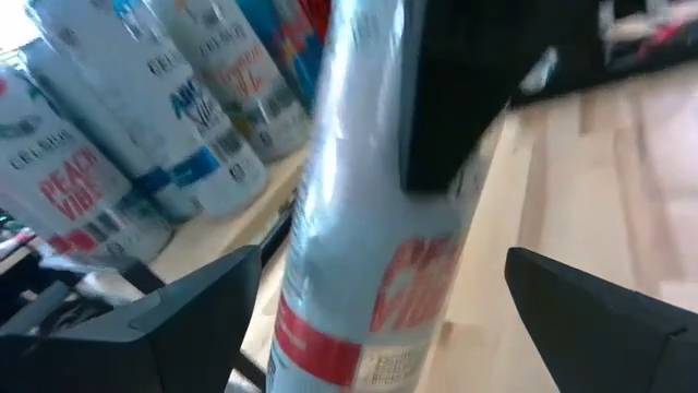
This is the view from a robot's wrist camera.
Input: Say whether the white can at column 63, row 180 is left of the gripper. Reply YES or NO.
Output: YES
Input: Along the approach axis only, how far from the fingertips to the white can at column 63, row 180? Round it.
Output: 12 centimeters
